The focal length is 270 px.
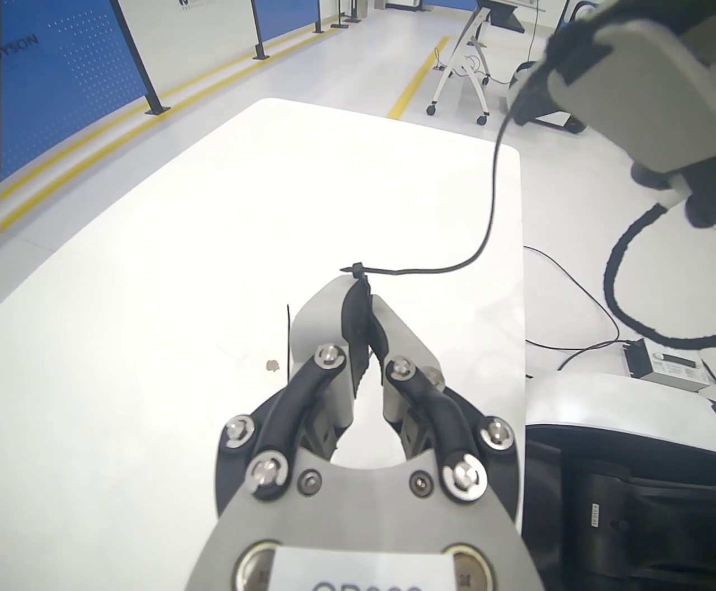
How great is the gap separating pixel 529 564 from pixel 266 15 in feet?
12.53

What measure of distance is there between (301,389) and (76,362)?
328 mm

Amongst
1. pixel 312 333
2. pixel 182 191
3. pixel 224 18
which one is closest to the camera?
pixel 312 333

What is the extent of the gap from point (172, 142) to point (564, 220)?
2.41 meters

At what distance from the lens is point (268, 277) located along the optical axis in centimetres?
32.3

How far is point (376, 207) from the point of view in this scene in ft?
1.33

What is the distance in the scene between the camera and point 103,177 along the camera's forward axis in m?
1.44

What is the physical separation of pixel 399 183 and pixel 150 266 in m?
0.38

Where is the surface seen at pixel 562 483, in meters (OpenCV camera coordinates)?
(0.410, 0.392, 0.522)

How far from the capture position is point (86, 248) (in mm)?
332

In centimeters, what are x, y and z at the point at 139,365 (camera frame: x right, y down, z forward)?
(-22.5, 6.9, 25.5)

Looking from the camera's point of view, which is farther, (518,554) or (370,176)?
(370,176)

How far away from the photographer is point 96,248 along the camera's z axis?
0.33 metres

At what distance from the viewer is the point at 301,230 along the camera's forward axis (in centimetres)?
37.0

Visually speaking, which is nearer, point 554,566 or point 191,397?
point 191,397

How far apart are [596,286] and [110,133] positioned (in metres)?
2.97

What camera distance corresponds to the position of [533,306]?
1070mm

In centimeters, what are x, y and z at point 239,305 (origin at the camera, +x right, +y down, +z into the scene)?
(-14.2, 1.2, 29.8)

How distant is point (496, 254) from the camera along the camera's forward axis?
0.36 m

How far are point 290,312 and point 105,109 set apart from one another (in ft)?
7.81

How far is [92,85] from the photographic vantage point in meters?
1.44

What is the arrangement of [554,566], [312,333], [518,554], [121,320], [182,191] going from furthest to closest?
[554,566] → [182,191] → [121,320] → [312,333] → [518,554]

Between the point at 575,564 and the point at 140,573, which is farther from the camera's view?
the point at 575,564
